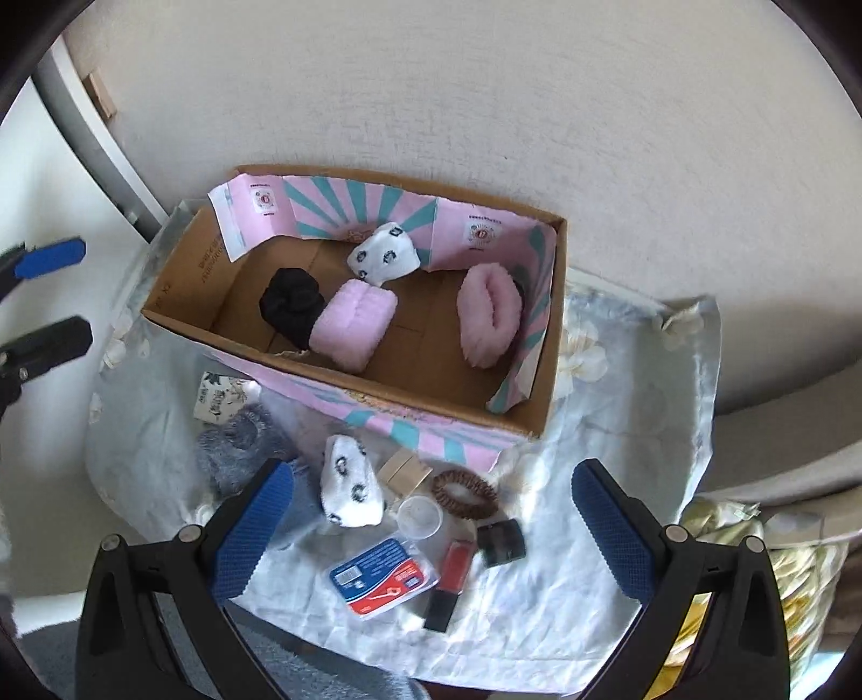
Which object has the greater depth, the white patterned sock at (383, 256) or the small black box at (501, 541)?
the white patterned sock
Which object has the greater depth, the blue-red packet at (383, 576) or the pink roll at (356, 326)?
the pink roll
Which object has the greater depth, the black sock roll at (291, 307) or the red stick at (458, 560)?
the black sock roll
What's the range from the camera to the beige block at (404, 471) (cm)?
around 22.5 cm
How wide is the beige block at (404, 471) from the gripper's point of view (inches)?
around 1.2 in
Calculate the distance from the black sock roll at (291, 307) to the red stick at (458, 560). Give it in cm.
around 24.6 cm
